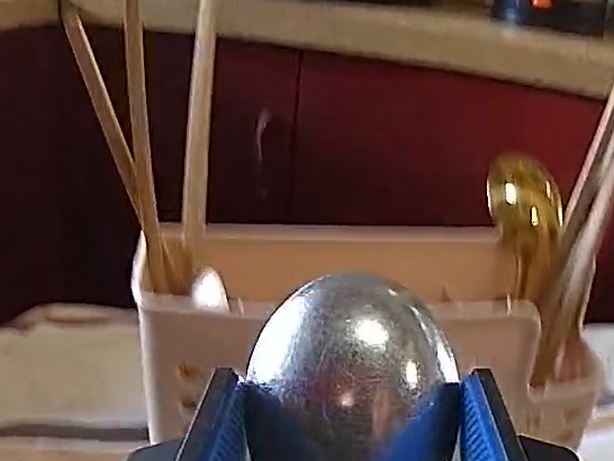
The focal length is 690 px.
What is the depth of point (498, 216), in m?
0.300
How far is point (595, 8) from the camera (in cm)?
80.2
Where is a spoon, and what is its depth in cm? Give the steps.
Pixel: (525, 206)
Edges: (511, 154), (545, 272)
Span in the image = sqrt((545 - 511)^2 + (272 - 154)^2) = 123 px
Physical span: about 5.6 cm
Depth = focal length * physical span / span in the image = 690 * 5.6 / 123 = 31.4 cm
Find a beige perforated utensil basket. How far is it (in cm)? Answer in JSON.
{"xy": [457, 271], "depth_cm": 29.3}
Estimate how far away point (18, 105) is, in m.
0.806
